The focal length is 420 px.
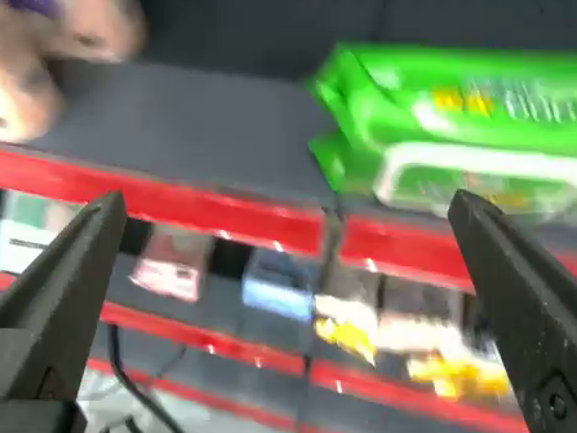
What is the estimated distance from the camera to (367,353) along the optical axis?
25.43 inches

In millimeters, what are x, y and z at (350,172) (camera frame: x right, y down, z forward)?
(40, -28, 280)

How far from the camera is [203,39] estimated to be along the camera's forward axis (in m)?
0.439

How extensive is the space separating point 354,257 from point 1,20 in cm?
33.1

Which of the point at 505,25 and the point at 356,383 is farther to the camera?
the point at 356,383

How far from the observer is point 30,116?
1.195ft

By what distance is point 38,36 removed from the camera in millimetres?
379

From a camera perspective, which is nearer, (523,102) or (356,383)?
(523,102)

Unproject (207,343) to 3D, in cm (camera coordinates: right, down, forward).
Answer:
(-13.5, 20.9, 68.9)

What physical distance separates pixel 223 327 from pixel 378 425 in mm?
465

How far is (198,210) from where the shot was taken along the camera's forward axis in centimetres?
35.1

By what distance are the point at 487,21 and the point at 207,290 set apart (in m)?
0.536

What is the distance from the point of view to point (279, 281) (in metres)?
0.672

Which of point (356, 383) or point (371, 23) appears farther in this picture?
point (356, 383)

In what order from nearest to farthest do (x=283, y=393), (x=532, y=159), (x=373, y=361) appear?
(x=532, y=159) → (x=373, y=361) → (x=283, y=393)

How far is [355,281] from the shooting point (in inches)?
26.33

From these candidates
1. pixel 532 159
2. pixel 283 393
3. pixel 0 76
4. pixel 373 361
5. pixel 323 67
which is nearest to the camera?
pixel 532 159

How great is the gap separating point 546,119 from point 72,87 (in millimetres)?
404

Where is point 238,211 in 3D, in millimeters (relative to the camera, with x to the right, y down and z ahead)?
(-41, -4, 340)

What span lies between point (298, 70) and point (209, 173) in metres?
0.147

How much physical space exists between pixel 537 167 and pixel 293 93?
0.218 m

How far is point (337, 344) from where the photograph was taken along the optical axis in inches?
26.05

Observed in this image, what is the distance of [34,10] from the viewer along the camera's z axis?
35.9cm
